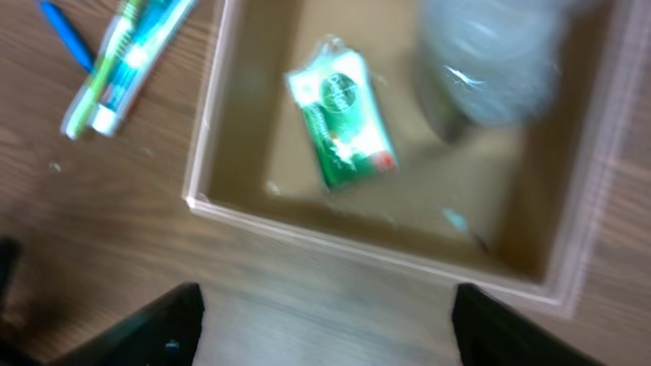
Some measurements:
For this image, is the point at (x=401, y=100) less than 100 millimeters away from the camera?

no

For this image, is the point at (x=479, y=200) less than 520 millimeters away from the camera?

yes

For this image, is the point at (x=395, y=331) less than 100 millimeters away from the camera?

no

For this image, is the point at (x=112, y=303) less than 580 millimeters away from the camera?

yes

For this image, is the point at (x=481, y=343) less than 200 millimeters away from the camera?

yes

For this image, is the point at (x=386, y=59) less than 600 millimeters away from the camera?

yes

